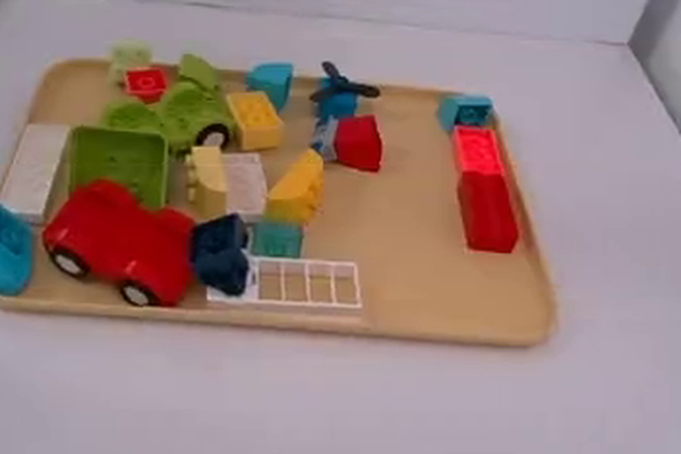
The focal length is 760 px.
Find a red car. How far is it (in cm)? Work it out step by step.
Pixel: (105, 236)
Endpoints: (59, 213), (192, 275)
Size in pixels = √((192 − 59)² + (275 − 213)²) = 147 px
Physical size ≈ 9.2 cm
Distance from the camera = focal length × physical size ÷ size in pixels = 760 × 9.2 ÷ 147 = 47.6 cm
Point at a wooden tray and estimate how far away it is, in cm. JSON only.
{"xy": [389, 221], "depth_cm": 55.1}
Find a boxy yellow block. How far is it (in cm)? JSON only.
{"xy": [260, 124], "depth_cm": 57.9}
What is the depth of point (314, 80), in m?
0.653
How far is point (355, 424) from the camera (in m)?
0.433
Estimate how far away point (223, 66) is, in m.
0.676
